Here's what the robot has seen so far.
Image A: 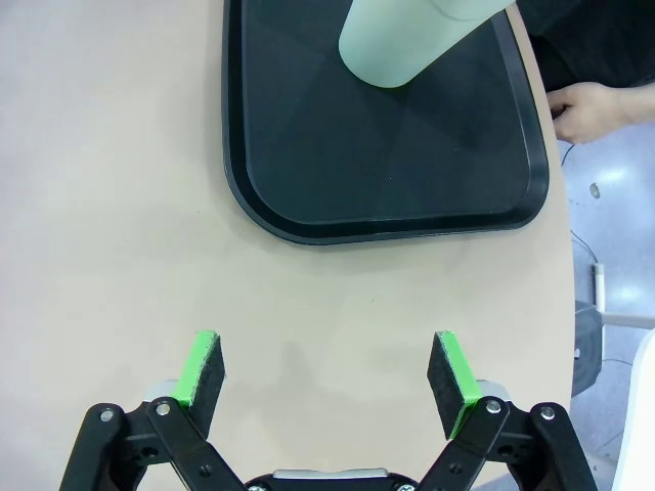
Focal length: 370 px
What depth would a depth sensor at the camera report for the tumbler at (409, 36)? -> Approximately 0.189 m.
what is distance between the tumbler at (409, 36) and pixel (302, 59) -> Approximately 0.094 m.
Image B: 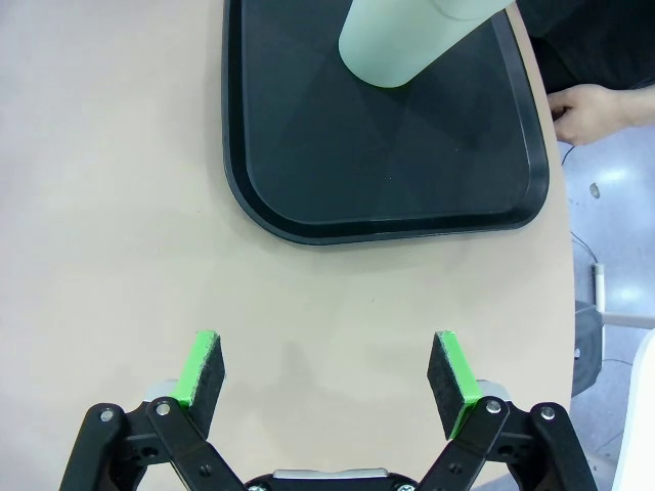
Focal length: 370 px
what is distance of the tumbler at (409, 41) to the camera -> Approximately 0.194 m.
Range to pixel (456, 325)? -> Approximately 0.277 m.
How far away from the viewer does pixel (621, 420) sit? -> Approximately 1.440 m.
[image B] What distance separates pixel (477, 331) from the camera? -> Approximately 0.282 m.
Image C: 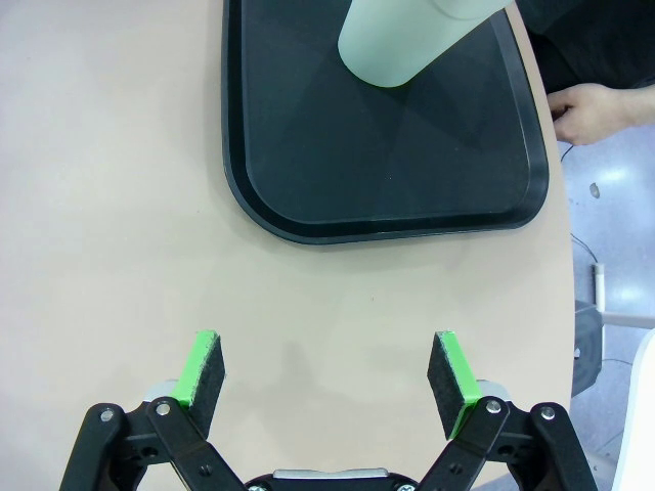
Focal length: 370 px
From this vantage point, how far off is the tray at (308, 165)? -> Approximately 0.250 m.
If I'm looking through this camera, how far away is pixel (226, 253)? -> Approximately 0.239 m.
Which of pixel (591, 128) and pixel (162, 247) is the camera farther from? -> Pixel (591, 128).
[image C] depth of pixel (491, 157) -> Approximately 0.287 m.
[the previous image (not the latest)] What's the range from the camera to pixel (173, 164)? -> Approximately 0.232 m.
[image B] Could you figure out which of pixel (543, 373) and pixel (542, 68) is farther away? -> Pixel (542, 68).
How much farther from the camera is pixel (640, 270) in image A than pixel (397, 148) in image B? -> 1.258 m.
